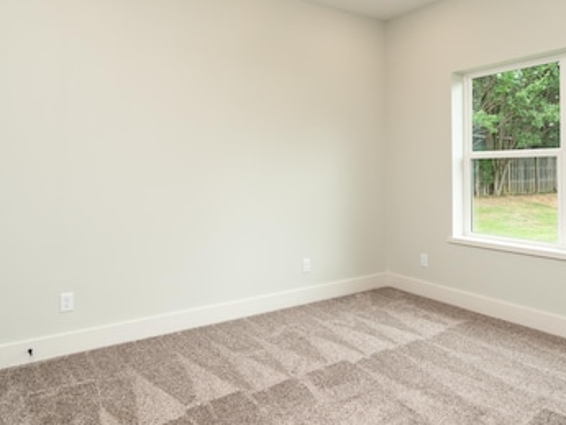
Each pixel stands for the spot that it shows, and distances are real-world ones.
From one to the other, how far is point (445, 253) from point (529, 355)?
1.33 meters

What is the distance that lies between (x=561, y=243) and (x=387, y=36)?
2.64 meters

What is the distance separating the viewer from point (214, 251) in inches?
150

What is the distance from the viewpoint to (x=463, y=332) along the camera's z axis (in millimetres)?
3247

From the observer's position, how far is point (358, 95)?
4373 mm

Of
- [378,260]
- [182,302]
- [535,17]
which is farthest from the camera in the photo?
[378,260]

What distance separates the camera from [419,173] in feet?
13.8

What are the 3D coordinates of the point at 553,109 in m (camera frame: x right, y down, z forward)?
(2.08, -0.79, 3.14)

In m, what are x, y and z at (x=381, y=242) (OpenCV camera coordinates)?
(1.03, 0.30, 4.63)

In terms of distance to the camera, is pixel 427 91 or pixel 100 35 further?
pixel 427 91

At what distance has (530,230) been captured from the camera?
339 centimetres

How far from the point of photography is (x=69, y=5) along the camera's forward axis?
3.23 meters

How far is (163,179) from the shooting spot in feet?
11.8

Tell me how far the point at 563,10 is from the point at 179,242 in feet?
10.8

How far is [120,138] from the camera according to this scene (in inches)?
135

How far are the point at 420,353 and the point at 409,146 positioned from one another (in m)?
2.09

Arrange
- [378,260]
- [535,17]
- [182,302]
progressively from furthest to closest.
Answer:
[378,260]
[182,302]
[535,17]

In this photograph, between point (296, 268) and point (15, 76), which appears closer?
point (15, 76)

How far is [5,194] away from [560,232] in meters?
3.75

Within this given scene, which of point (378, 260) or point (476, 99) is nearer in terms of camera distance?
point (476, 99)

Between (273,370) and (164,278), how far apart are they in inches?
47.1

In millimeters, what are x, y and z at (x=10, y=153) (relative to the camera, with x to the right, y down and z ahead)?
(-1630, -384, 3156)

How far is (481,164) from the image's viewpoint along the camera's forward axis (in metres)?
3.80
